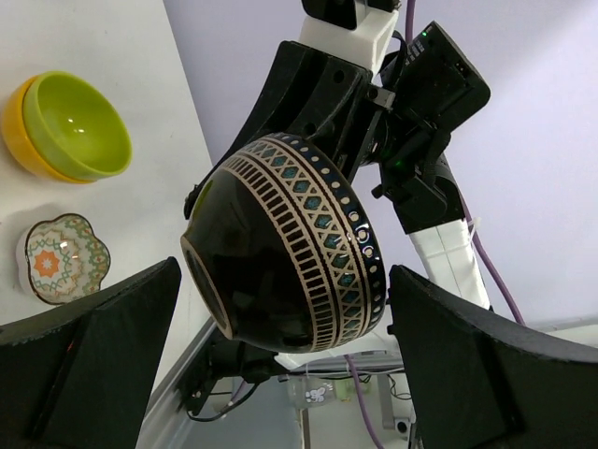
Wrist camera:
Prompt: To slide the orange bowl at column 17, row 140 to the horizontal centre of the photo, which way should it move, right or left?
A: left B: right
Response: B

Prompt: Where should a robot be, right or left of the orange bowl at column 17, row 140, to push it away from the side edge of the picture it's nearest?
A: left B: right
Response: A

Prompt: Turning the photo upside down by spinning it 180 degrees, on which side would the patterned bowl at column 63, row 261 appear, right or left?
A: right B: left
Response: A

